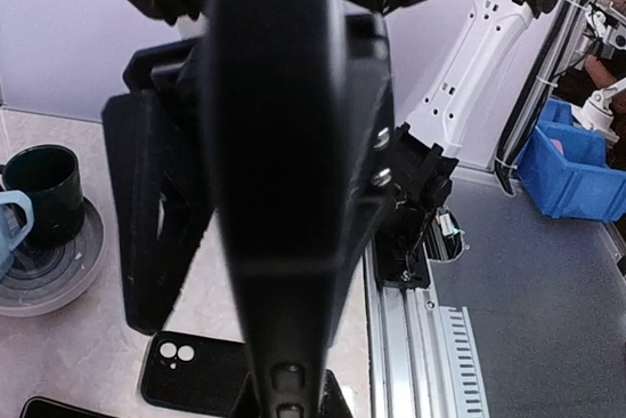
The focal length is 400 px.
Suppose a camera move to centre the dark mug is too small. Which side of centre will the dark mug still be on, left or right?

left

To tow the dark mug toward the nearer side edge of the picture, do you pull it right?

no

